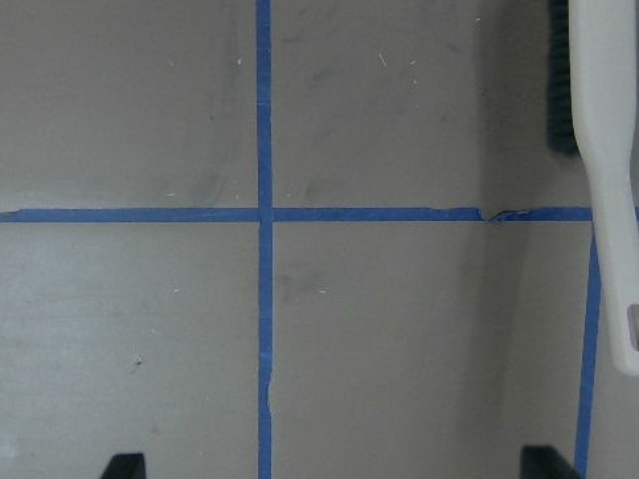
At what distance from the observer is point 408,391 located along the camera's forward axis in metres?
0.46

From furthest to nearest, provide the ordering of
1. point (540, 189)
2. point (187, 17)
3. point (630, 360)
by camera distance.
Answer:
point (540, 189)
point (187, 17)
point (630, 360)

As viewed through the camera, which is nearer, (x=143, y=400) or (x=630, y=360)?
(x=630, y=360)

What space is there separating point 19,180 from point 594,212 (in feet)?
1.25

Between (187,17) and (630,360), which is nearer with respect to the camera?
(630,360)

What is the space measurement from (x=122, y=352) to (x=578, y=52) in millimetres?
364

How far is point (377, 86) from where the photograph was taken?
42.7 centimetres

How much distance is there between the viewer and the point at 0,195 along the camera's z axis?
420 millimetres

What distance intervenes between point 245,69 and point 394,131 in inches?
4.41

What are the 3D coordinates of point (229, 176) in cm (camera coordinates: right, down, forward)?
(-6.3, -4.4, 42.9)

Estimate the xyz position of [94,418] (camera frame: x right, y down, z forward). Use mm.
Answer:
(-168, 134, 448)

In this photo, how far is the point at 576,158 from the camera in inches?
17.45

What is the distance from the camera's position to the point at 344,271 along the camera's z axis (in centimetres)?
44.4

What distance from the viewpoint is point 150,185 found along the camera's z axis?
0.43 m

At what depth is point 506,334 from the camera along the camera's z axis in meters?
0.46

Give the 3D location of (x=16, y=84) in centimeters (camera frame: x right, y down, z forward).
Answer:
(-20.8, -10.7, 41.0)

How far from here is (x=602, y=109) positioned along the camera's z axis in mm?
384

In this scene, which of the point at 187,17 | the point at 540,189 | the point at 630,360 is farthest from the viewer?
the point at 540,189

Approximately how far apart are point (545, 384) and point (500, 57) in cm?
24.0

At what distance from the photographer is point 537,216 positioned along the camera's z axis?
17.63 inches

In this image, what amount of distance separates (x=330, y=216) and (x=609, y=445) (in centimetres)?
27.6

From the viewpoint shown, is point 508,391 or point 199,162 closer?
point 199,162

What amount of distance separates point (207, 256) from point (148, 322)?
0.07 meters
